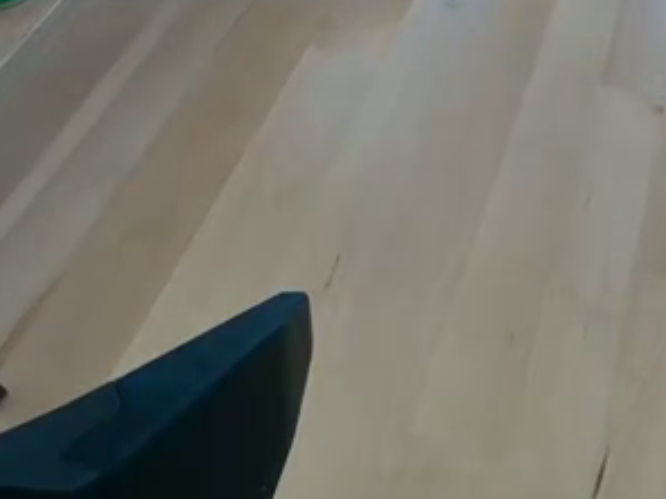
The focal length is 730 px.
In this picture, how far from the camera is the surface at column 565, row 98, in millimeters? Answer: 460 millimeters or so.
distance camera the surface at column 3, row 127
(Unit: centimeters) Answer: 43.0 centimeters or so.
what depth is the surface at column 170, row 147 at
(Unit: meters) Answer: 0.429 meters, roughly.
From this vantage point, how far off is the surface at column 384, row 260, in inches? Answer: I'd estimate 15.9 inches.
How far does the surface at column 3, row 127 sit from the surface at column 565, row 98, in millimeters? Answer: It comes to 331 millimeters.
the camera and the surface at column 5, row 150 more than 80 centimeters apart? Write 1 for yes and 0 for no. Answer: 0
